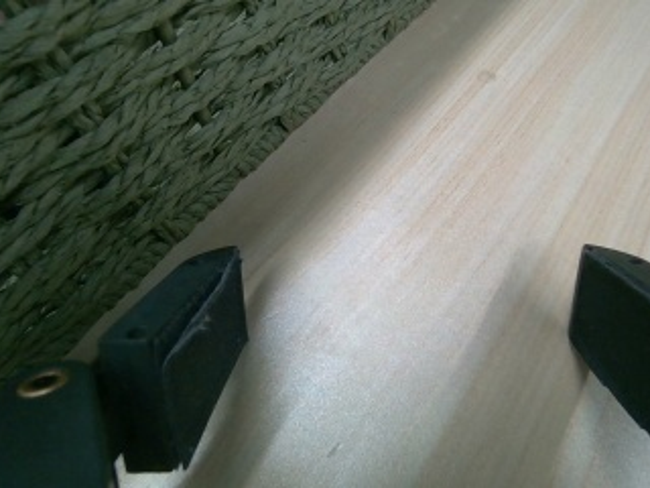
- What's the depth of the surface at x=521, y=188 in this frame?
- The surface at x=521, y=188 appears at a camera distance of 12.0 centimeters.
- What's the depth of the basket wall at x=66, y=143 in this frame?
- The basket wall at x=66, y=143 appears at a camera distance of 8.0 centimeters.
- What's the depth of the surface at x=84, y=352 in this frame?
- The surface at x=84, y=352 appears at a camera distance of 9.5 centimeters.
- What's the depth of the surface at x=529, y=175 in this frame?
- The surface at x=529, y=175 appears at a camera distance of 12.2 centimeters.
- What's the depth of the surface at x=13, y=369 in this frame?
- The surface at x=13, y=369 appears at a camera distance of 8.5 centimeters.
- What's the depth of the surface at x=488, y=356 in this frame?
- The surface at x=488, y=356 appears at a camera distance of 9.8 centimeters.
